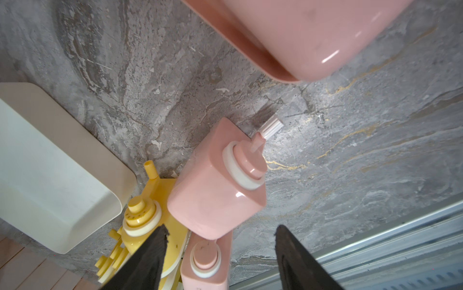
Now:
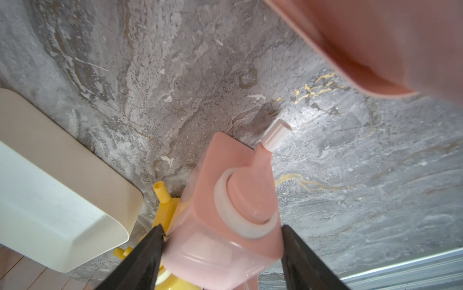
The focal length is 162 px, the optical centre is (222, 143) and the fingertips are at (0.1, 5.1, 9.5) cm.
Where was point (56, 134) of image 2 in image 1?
[67, 120]
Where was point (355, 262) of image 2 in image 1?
[320, 241]
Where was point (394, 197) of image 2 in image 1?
[338, 174]
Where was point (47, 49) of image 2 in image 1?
[66, 52]
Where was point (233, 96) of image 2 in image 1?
[205, 89]
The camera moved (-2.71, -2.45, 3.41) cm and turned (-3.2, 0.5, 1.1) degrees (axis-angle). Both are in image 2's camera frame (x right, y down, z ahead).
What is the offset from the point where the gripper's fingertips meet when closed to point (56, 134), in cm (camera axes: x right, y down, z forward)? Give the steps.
In image 1: (67, 120)
Lens distortion: small
Corrected for the turn = (67, 120) rotated by (3.2, -0.5, -1.1) degrees = (62, 114)
Shift in y = 114 - 134 = -20 px
Pixels from centre = 114 - 143 = -29 px
Depth = (focal length * move down - pixels from centre * move ahead) / shift = (162 * (-2.45) - (-29) * 3.41) / (-20) = (-396.9 - (-98.89)) / (-20) = -298.01 / (-20) = 14.9 cm
Right of the camera = (x - centre x) * depth / focal length = (56 - 222) * 14.9 / 162 = -15.3 cm
Down from the camera = (y - centre y) * depth / focal length = (134 - 143) * 14.9 / 162 = -0.8 cm
From the fingertips = (right, down, depth) - fingertips = (-15.3, -0.8, 14.9) - (0.1, 5.1, 9.5) = (-15.4, -5.9, 5.4) cm
Between the fingers? no
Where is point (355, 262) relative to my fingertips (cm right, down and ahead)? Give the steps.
In image 1: (320, 241)
Lens distortion: small
Corrected for the turn = (320, 241) rotated by (3.2, -0.5, -1.1) degrees = (317, 227)
Shift in x = 317 - 355 = -38 px
Pixels from centre = 317 - 222 = 95 px
Depth = (focal length * move right - pixels from centre * move ahead) / shift = (162 * (-2.71) - 95 * 3.41) / (-38) = (-439.02 - 323.95) / (-38) = -762.97 / (-38) = 20.1 cm
Right of the camera ~ 16.7 cm
Down from the camera ~ 13.8 cm
From the fingertips = (right, down, depth) - fingertips = (16.7, 13.8, 20.1) - (0.1, 5.1, 9.5) = (16.6, 8.7, 10.6) cm
Between the fingers? no
